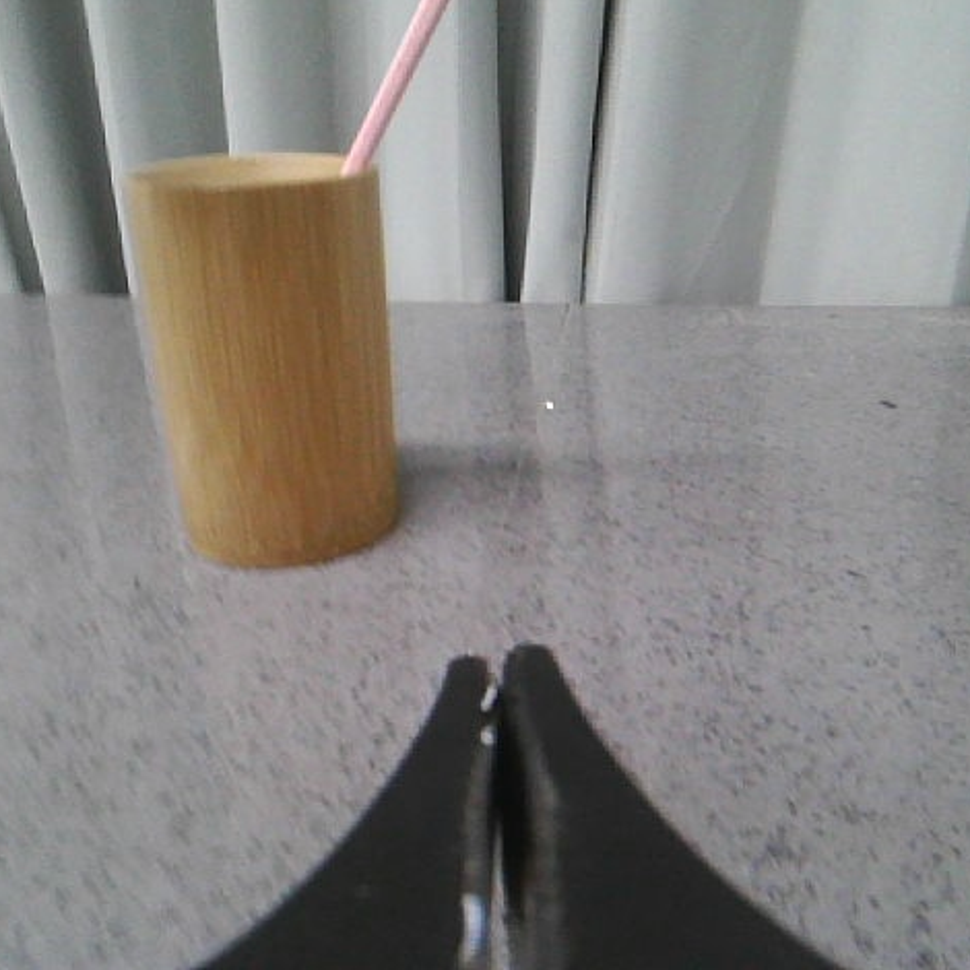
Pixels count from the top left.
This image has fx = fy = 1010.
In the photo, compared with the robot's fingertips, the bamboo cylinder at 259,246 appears higher.
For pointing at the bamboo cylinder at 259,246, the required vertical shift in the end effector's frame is up.
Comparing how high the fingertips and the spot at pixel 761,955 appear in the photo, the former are higher.
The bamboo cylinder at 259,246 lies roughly 0.226 m from the fingertips.
